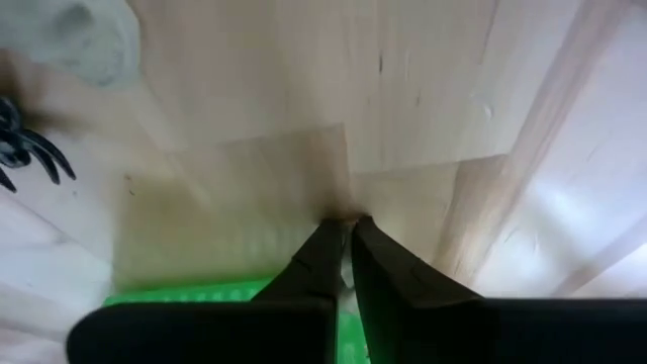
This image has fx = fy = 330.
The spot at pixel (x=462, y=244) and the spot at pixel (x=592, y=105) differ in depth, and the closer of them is the spot at pixel (x=592, y=105).
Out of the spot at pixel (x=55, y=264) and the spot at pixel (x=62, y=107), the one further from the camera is the spot at pixel (x=55, y=264).
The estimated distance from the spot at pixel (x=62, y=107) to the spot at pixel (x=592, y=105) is 12 centimeters.
